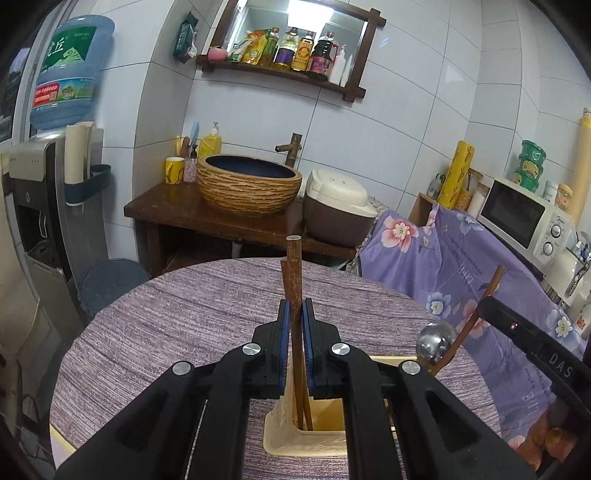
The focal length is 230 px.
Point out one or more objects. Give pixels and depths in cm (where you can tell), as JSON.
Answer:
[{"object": "rice cooker", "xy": [338, 207], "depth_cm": 61.6}, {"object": "metal spoon", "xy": [435, 340], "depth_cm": 17.4}, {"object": "woven basin", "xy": [249, 185], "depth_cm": 62.5}, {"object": "microwave", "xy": [525, 218]}, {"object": "cream utensil holder", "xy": [303, 439], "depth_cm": 11.5}, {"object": "water dispenser", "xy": [41, 192]}]

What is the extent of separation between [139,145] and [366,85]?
39.06 inches

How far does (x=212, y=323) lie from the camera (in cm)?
33.5

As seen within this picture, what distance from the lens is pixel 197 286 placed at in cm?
39.3

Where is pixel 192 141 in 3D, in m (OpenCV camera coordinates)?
(-0.473, -0.486, 0.876)

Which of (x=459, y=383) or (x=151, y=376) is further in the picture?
(x=459, y=383)

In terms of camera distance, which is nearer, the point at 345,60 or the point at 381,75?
the point at 345,60

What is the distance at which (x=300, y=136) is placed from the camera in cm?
88.0

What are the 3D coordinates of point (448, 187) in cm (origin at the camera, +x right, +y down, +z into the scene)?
(74.8, -29.9, 90.7)

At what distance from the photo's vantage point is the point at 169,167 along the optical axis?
2.564ft

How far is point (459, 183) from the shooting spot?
2.849 ft

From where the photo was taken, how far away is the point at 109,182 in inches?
22.90

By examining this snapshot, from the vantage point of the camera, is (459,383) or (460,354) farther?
(460,354)

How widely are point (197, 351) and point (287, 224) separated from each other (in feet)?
1.723

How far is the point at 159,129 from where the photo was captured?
660mm

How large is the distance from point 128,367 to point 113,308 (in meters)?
0.117

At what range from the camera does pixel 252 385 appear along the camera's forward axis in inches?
2.45

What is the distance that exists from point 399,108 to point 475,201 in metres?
0.589
